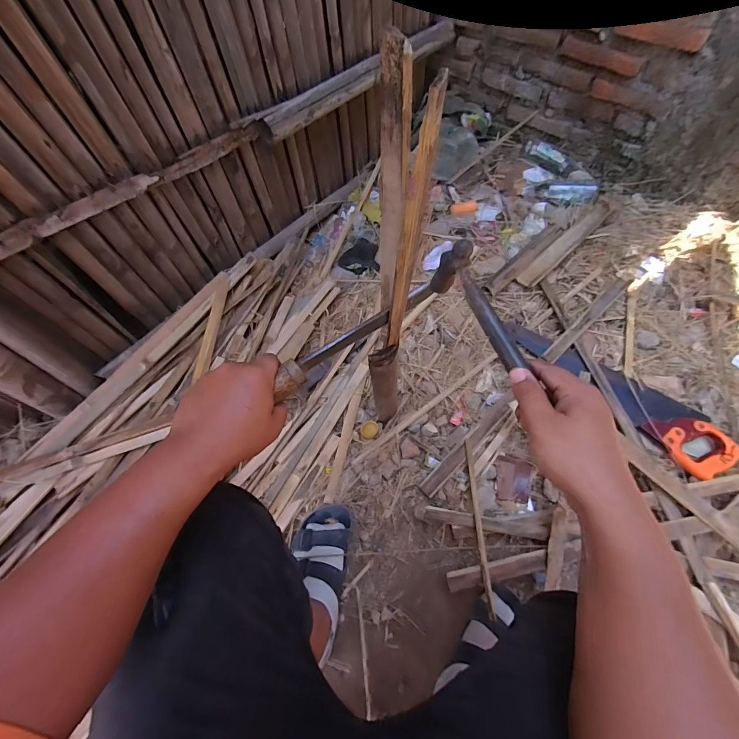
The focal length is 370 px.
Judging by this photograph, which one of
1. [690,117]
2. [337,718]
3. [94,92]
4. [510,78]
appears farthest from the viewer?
[510,78]

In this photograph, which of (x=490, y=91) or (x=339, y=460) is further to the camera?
(x=490, y=91)

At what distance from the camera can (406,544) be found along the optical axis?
2.431 feet

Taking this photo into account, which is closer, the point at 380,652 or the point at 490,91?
the point at 380,652

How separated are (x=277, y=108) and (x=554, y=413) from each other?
93.0 centimetres

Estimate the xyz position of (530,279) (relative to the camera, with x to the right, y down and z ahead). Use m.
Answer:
(0.416, -0.233, 0.966)

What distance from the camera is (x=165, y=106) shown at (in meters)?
0.72

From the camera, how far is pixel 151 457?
29.4 centimetres

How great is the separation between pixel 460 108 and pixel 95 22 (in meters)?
1.03

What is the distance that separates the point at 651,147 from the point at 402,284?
1.16 metres

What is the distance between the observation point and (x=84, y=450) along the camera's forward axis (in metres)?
0.76

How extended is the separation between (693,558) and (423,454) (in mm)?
492

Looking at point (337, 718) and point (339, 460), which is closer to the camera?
point (337, 718)

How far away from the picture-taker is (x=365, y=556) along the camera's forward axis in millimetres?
733

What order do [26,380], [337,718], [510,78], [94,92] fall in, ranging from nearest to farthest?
[337,718]
[94,92]
[26,380]
[510,78]

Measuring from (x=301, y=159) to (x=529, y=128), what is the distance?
0.77 metres

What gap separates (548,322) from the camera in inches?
36.49

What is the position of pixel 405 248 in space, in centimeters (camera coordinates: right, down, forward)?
(3.1, -10.5, 32.3)

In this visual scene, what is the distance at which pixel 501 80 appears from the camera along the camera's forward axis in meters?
1.20

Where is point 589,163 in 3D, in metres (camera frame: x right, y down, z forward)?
(0.695, -0.652, 1.183)

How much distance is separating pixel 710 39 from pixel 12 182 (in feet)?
4.81

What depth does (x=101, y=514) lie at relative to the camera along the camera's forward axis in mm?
267

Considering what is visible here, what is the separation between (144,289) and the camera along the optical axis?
0.86 m
